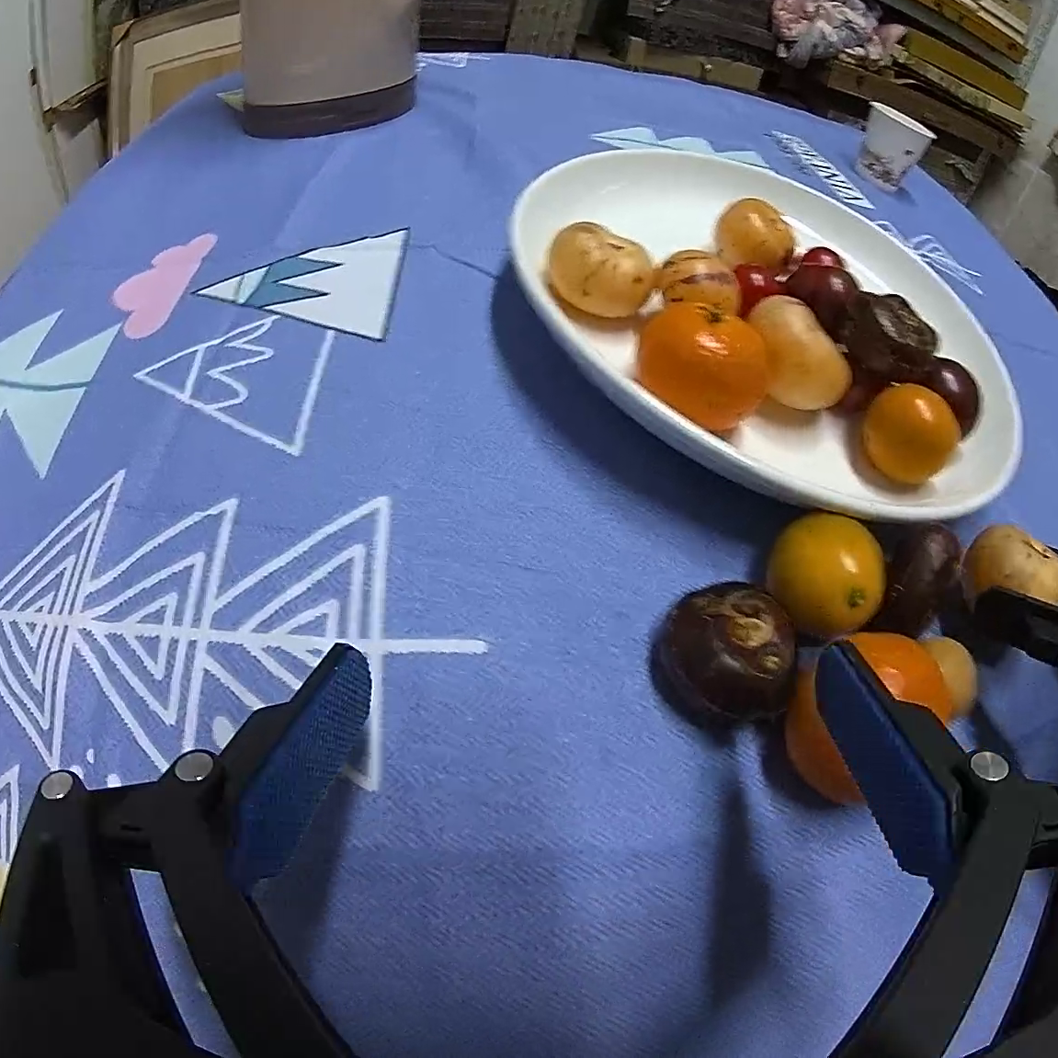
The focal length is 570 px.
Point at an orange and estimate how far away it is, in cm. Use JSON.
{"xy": [701, 358], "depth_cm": 16.9}
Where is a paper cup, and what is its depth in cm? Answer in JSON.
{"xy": [895, 139], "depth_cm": 42.6}
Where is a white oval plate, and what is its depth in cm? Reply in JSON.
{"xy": [665, 200], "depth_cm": 29.0}
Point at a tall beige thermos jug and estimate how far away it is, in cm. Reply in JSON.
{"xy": [313, 51], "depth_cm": 28.2}
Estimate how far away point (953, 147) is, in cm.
117.5
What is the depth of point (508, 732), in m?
0.135
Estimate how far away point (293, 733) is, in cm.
7.9
